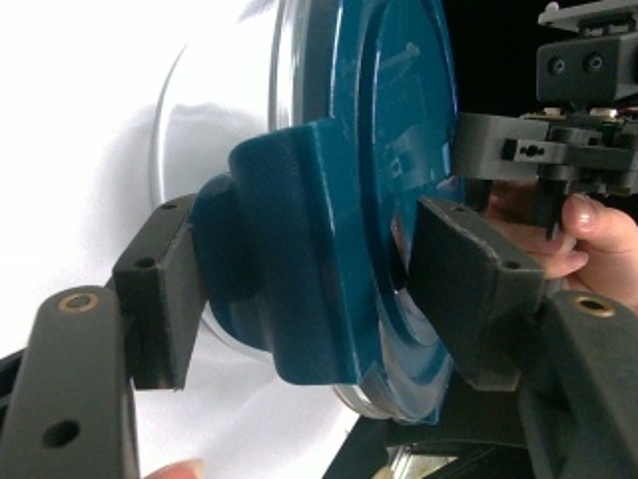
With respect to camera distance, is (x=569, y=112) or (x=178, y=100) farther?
(x=569, y=112)

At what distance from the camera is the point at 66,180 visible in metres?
0.120

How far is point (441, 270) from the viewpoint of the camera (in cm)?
9.7

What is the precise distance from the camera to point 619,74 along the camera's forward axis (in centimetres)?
21.7

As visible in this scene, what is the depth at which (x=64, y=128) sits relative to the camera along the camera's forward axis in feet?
0.404

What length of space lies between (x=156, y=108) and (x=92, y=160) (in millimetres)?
37

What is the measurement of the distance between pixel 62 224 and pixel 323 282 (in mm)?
79

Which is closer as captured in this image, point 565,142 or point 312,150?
point 312,150

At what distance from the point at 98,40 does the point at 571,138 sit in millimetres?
179

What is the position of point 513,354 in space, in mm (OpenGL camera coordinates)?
(35, -21, -81)

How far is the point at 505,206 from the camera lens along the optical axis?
0.257 meters

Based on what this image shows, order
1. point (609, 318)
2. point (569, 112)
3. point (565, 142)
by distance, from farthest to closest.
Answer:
point (569, 112) → point (565, 142) → point (609, 318)

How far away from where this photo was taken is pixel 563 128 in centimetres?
17.7

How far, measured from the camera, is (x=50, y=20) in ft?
0.418

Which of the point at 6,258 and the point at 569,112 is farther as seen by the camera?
the point at 569,112

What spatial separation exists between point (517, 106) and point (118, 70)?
0.379 meters

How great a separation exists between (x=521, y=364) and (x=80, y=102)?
0.138m

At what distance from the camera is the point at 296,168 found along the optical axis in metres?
0.083

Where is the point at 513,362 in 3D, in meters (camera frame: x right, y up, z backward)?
(0.035, -0.022, -0.082)

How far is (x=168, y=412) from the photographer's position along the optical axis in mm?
130

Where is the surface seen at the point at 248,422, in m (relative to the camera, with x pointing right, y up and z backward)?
(-0.026, -0.067, -0.155)

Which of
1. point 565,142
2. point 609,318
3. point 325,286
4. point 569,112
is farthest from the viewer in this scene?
point 569,112
